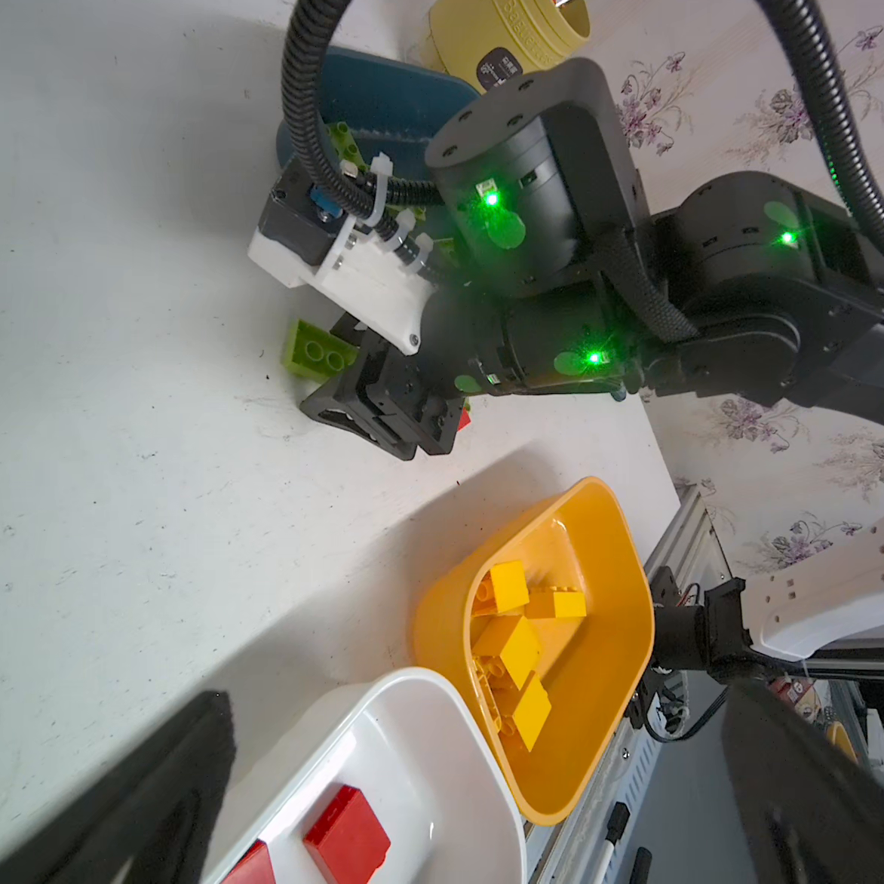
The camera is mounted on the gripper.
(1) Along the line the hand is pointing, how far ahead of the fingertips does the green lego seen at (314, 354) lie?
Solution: 26.1 cm
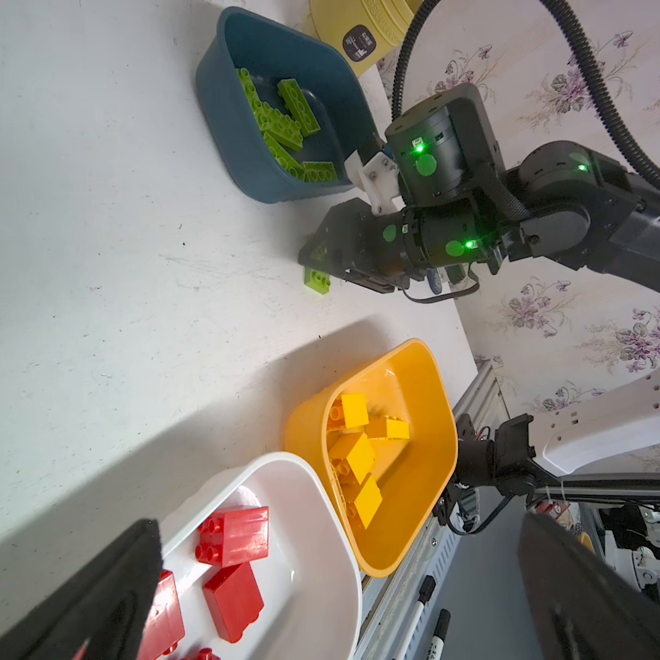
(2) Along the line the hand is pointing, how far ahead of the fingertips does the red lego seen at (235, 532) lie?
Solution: 11.2 cm
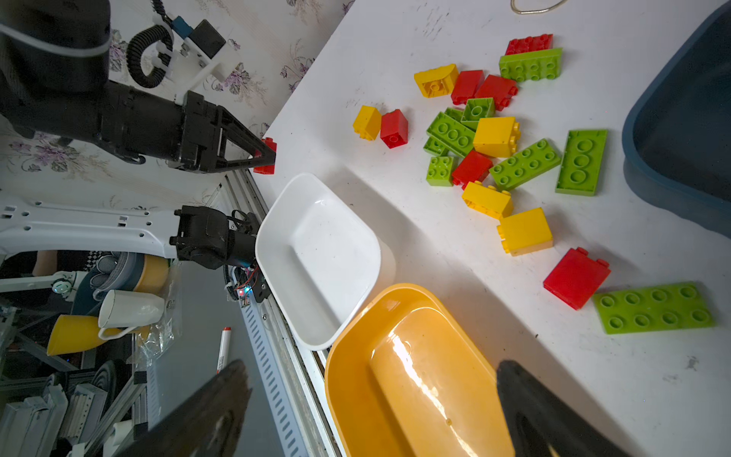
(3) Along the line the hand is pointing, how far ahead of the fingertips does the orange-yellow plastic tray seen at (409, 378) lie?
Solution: 13.0 cm
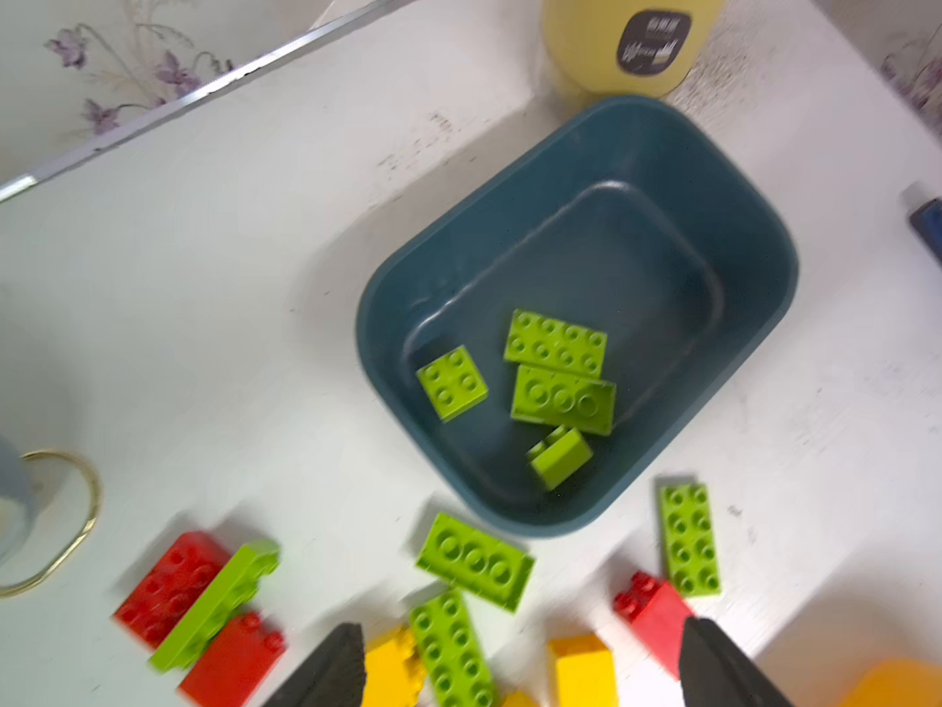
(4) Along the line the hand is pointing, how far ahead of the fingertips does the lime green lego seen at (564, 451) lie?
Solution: 15.3 cm
